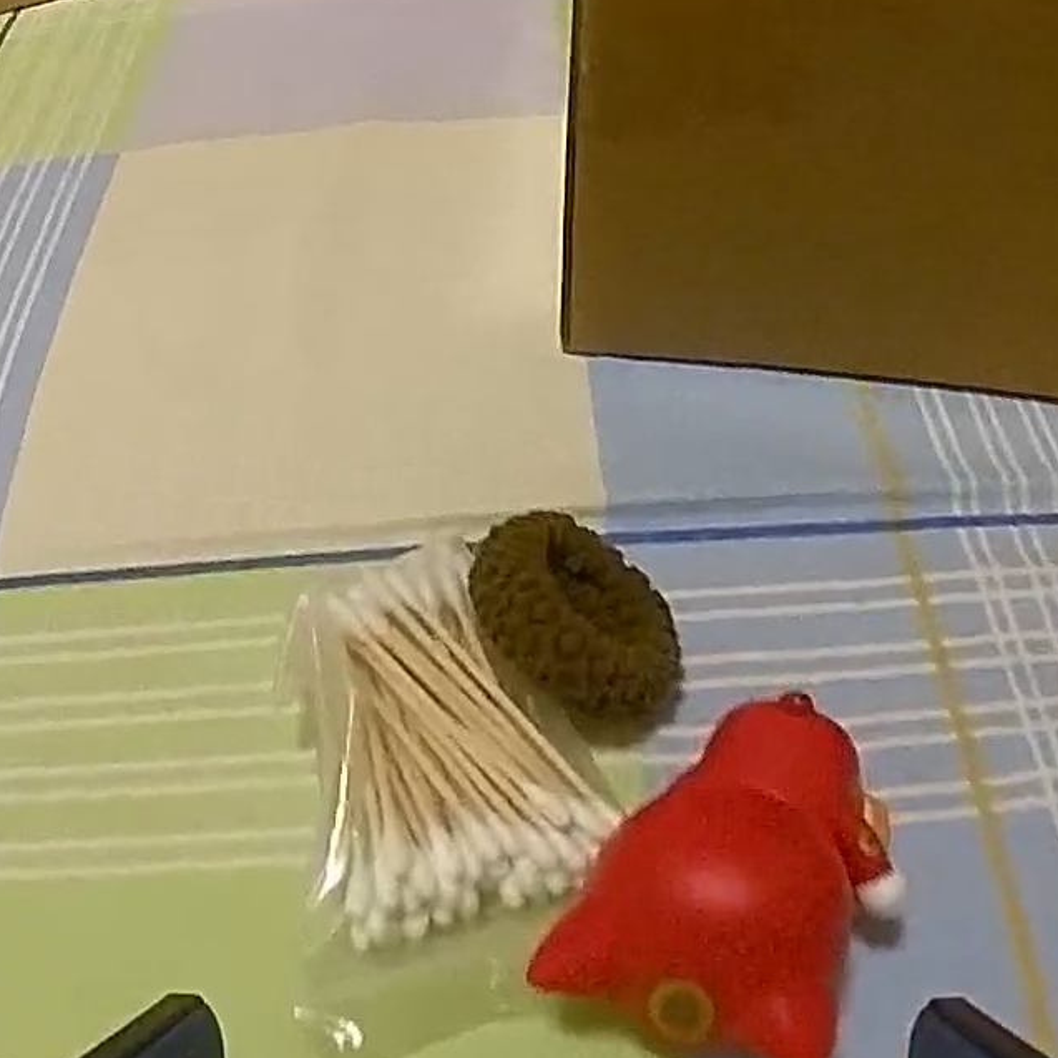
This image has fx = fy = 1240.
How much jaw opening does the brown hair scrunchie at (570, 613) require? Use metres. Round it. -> Roughly 0.05 metres
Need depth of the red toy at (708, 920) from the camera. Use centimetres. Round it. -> Roughly 19 centimetres
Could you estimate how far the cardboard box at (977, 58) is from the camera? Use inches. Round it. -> Roughly 9 inches
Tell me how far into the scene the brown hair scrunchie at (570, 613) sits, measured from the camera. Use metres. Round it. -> Roughly 0.24 metres
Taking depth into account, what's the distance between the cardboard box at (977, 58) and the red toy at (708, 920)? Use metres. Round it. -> Roughly 0.18 metres
